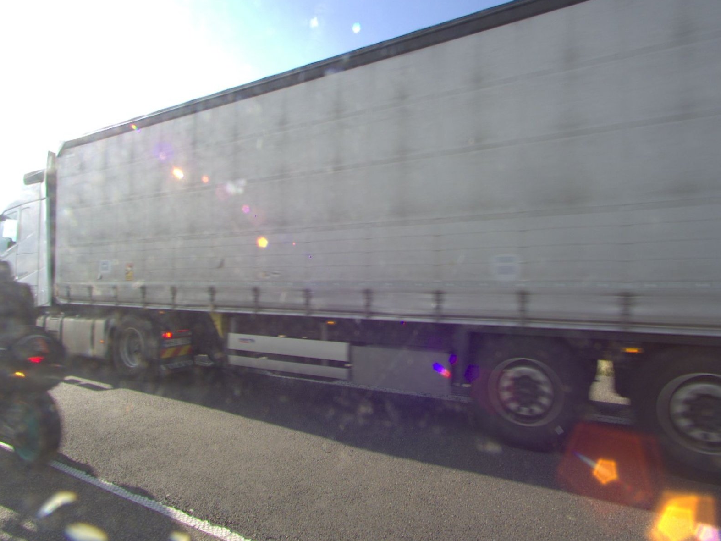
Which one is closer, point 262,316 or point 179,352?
point 262,316

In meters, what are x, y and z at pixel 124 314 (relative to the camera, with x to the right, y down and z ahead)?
(-4.39, 0.78, 8.22)

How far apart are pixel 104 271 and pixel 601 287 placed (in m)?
6.99

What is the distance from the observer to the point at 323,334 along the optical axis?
564cm

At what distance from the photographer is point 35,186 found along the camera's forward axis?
28.3 feet

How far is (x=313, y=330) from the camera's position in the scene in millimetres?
5718

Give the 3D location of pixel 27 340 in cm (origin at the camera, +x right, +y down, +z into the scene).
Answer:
(-254, 52, 333)

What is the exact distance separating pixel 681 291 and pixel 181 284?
18.6 feet

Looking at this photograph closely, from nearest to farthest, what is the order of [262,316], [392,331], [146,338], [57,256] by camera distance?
[392,331]
[262,316]
[146,338]
[57,256]

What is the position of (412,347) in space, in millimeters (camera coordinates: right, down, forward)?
(555, 794, 4836)

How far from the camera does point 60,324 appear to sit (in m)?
3.58

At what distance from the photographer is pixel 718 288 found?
337cm

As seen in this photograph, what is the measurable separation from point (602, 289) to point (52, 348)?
4268mm

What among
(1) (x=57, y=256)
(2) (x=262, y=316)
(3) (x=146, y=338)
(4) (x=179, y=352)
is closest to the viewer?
(2) (x=262, y=316)

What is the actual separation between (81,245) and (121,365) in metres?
2.18

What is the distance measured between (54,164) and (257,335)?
5.86 meters

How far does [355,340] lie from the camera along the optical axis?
530 cm

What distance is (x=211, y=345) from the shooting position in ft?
23.2

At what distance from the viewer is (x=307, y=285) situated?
5153mm

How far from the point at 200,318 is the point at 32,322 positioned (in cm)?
382

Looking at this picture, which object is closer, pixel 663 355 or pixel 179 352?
pixel 663 355

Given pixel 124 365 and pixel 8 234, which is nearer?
pixel 124 365

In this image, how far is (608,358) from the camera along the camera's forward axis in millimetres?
3976
